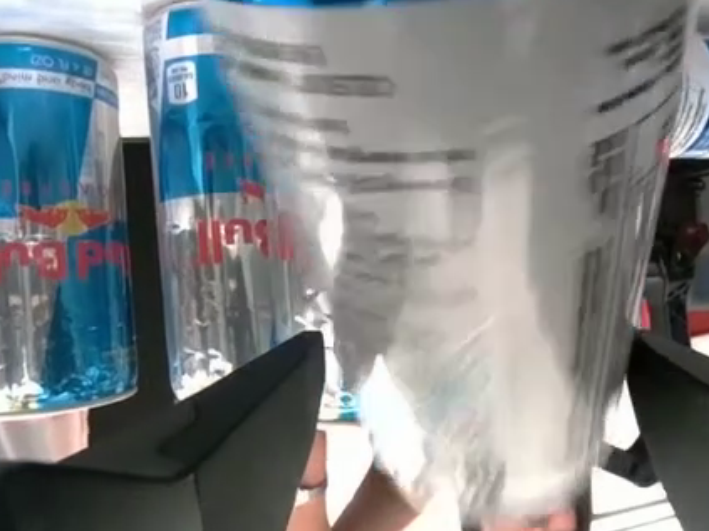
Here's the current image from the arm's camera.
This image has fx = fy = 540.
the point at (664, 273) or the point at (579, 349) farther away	The point at (664, 273)
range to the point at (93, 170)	21.5 centimeters
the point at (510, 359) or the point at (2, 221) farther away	The point at (2, 221)
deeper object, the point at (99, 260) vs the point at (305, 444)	The point at (99, 260)
